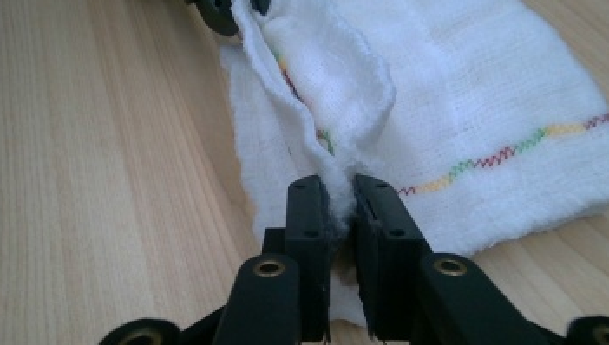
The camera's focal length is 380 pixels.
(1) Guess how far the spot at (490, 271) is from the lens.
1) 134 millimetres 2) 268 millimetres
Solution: 1
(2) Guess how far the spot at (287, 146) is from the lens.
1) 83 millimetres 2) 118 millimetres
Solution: 2
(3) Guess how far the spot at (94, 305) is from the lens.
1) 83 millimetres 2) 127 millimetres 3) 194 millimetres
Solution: 2
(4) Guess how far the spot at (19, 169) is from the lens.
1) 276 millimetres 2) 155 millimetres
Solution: 2
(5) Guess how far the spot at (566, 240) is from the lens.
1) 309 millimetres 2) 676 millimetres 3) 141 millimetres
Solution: 3
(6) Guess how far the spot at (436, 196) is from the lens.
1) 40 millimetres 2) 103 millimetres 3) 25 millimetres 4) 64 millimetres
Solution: 2
